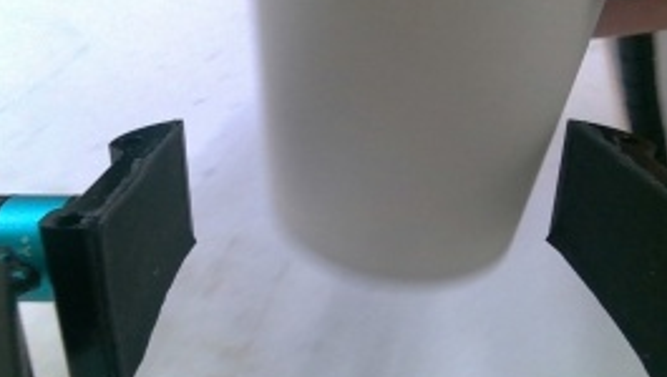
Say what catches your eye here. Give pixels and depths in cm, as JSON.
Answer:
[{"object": "paper cup", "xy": [426, 54], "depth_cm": 9.0}]

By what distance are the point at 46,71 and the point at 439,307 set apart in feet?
0.764

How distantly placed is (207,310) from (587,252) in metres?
0.133

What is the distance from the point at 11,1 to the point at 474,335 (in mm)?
337

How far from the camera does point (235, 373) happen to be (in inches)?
6.97

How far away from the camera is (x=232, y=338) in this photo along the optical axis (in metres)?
0.186

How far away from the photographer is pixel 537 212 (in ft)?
0.835

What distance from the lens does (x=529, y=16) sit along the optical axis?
0.088m

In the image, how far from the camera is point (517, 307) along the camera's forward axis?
0.696ft

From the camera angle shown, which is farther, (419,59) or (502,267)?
(502,267)

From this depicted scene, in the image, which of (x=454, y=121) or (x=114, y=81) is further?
(x=114, y=81)

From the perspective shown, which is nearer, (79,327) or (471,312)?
(79,327)

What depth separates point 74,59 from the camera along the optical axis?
29.6 centimetres

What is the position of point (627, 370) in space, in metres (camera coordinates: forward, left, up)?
(0.199, -0.104, -0.064)

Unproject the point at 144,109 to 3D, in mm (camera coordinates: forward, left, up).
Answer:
(272, 95, 40)

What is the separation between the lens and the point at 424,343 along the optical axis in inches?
7.66

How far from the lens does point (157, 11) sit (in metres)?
0.350

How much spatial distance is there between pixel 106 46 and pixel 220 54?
65mm
